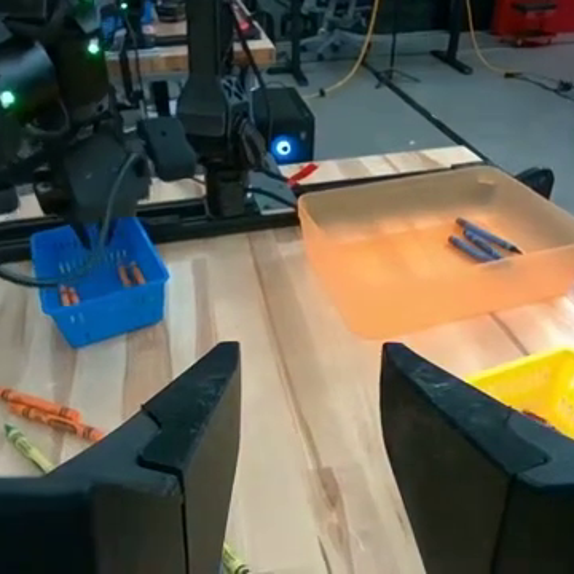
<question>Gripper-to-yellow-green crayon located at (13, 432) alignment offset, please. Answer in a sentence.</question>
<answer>The offset is 21.3 cm to the left and 19.6 cm down.</answer>
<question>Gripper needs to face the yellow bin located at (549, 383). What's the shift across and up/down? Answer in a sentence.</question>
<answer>It needs 19.9 cm to the right and 15.2 cm down.</answer>
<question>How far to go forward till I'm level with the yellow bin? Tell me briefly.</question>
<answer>24.2 cm from the fingertips.</answer>
